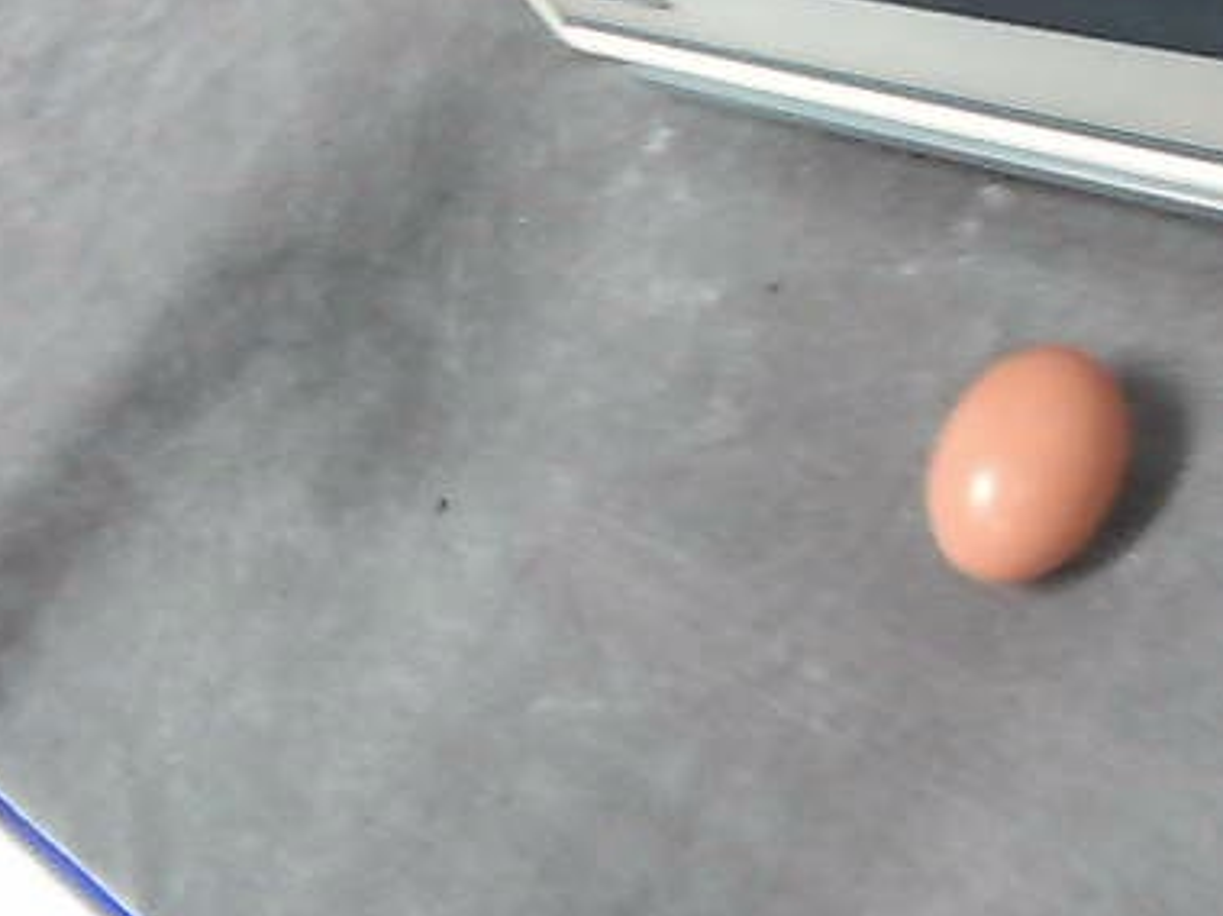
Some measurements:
How broad is the egg? Measure in mm. Roughly is fine.
43 millimeters
